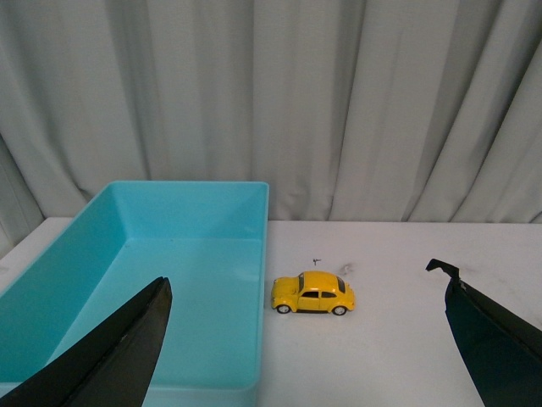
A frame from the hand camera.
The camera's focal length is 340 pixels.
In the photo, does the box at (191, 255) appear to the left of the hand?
yes
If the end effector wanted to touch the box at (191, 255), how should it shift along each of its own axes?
129 mm to the left; 251 mm down; 334 mm forward
